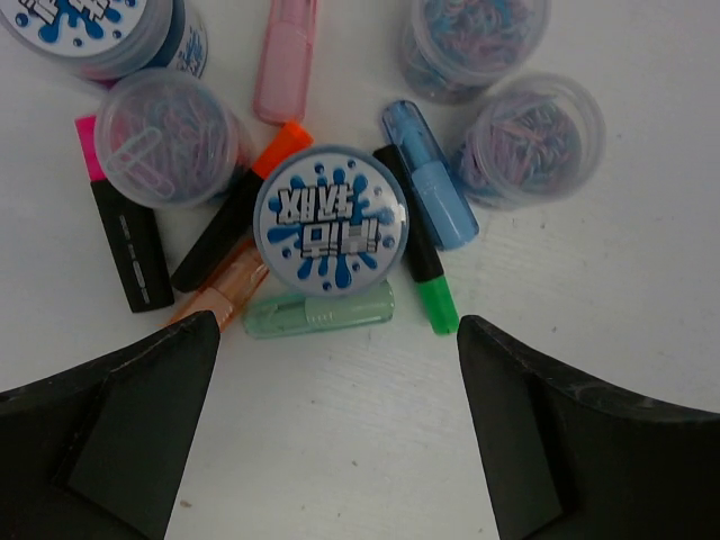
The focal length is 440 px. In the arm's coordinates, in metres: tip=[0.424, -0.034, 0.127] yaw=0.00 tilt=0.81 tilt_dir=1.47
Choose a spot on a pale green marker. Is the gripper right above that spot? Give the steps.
Pale green marker: pixel (288, 315)
Spot straight below the gripper: (330, 307)
Gap right in the picture ≈ -0.020 m
Gap up in the picture ≈ -0.013 m
Picture right, in the arm's axes = (cos(yaw), sin(yaw)) = (cos(0.00), sin(0.00)) = (1.000, 0.000)
Picture up, in the arm's axes = (-sin(yaw), cos(yaw)) = (0.000, 1.000)
Move = gap right × picture right + gap up × picture up = -0.020 × (1.000, 0.000) + (-0.013) × (0.000, 1.000) = (-0.020, -0.013) m
Target = tip + move = (0.424, -0.034) + (-0.020, -0.013) = (0.404, -0.047) m
Distance to move = √((-0.020)² + (-0.013)²) = 0.024 m
Lined up (within 0.02 m)? 0.024 ≥ 0.02, so no
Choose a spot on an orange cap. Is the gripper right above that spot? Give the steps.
Orange cap: pixel (294, 140)
Spot straight below the gripper: (330, 307)
Gap right in the picture ≈ -0.016 m
Gap up in the picture ≈ 0.078 m
Picture right, in the arm's axes = (cos(yaw), sin(yaw)) = (cos(0.00), sin(0.00)) = (1.000, 0.000)
Picture up, in the arm's axes = (-sin(yaw), cos(yaw)) = (0.000, 1.000)
Move = gap right × picture right + gap up × picture up = -0.016 × (1.000, 0.000) + 0.078 × (0.000, 1.000) = (-0.016, 0.078) m
Target = tip + move = (0.424, -0.034) + (-0.016, 0.078) = (0.408, 0.044) m
Distance to move = √((-0.016)² + 0.078²) = 0.080 m
Lined up (within 0.02 m)? 0.080 ≥ 0.02, so no
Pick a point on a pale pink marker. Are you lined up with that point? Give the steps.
Pale pink marker: pixel (284, 78)
Spot straight below the gripper: (330, 307)
Gap right in the picture ≈ -0.021 m
Gap up in the picture ≈ 0.111 m
Picture right, in the arm's axes = (cos(yaw), sin(yaw)) = (cos(0.00), sin(0.00)) = (1.000, 0.000)
Picture up, in the arm's axes = (-sin(yaw), cos(yaw)) = (0.000, 1.000)
Move = gap right × picture right + gap up × picture up = -0.021 × (1.000, 0.000) + 0.111 × (0.000, 1.000) = (-0.021, 0.111) m
Target = tip + move = (0.424, -0.034) + (-0.021, 0.111) = (0.403, 0.077) m
Distance to move = √((-0.021)² + 0.111²) = 0.113 m
Lined up (within 0.02 m)? 0.113 ≥ 0.02, so no
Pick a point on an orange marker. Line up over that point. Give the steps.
Orange marker: pixel (231, 222)
Spot straight below the gripper: (330, 307)
Gap right in the picture ≈ -0.048 m
Gap up in the picture ≈ 0.038 m
Picture right, in the arm's axes = (cos(yaw), sin(yaw)) = (cos(0.00), sin(0.00)) = (1.000, 0.000)
Picture up, in the arm's axes = (-sin(yaw), cos(yaw)) = (0.000, 1.000)
Move = gap right × picture right + gap up × picture up = -0.048 × (1.000, 0.000) + 0.038 × (0.000, 1.000) = (-0.048, 0.038) m
Target = tip + move = (0.424, -0.034) + (-0.048, 0.038) = (0.376, 0.004) m
Distance to move = √((-0.048)² + 0.038²) = 0.061 m
Lined up already (within 0.02 m)? 0.061 ≥ 0.02, so no
